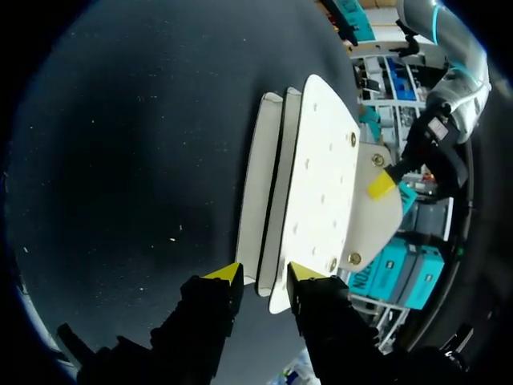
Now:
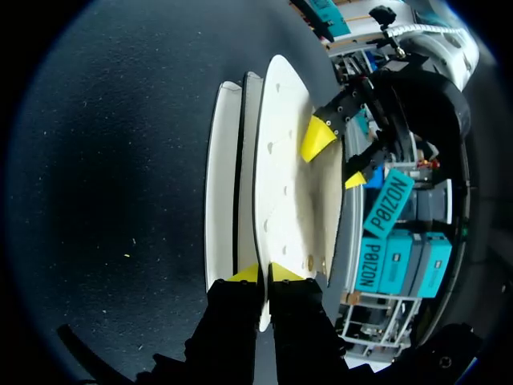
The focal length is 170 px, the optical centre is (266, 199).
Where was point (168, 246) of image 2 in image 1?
[208, 233]
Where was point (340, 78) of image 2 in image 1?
[358, 81]
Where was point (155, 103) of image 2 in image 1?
[206, 108]
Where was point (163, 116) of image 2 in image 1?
[213, 121]
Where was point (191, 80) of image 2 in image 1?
[236, 89]
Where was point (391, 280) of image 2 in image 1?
[382, 286]
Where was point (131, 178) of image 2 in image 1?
[183, 174]
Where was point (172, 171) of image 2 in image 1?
[218, 170]
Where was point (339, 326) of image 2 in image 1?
hidden
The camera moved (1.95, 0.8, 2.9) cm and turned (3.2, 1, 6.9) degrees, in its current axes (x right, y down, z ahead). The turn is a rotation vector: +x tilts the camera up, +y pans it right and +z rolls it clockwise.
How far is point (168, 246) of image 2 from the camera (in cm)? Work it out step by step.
In image 1: (208, 233)
Lens distortion: too large to triangulate
Depth ≈ 9.4 cm
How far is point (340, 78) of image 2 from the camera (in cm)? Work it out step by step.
In image 1: (358, 81)
Lens distortion: too large to triangulate
Depth ≈ 153.3 cm
